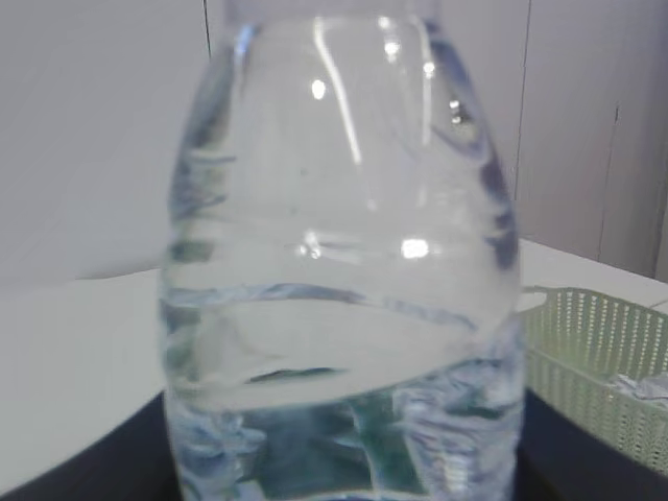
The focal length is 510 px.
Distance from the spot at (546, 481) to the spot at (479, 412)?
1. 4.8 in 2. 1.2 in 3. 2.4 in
2. 1.2 in
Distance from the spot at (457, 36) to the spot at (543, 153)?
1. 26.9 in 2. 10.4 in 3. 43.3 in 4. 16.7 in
4. 16.7 in
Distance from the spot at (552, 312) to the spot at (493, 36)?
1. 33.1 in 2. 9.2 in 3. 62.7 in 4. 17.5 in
1. 33.1 in
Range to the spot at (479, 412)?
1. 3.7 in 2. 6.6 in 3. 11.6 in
1. 3.7 in
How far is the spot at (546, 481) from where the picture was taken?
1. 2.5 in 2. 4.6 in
1. 2.5 in
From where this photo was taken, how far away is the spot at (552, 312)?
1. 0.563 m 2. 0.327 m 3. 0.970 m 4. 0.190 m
1. 0.563 m
